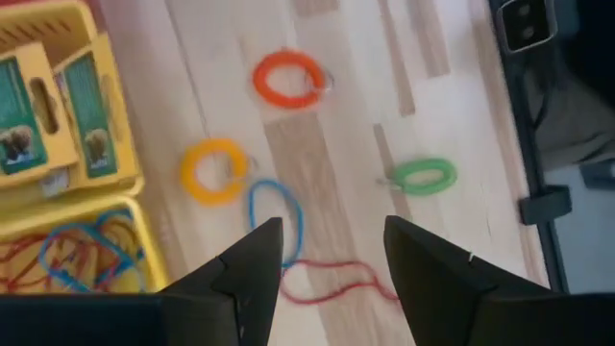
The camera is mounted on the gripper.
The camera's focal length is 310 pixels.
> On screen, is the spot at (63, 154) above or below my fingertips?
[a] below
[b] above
b
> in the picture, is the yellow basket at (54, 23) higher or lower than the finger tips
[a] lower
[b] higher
b
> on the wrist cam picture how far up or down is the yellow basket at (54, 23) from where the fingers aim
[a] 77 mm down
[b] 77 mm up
b
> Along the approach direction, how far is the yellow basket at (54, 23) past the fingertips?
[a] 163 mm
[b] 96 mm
b
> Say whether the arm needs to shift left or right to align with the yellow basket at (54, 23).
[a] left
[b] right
a
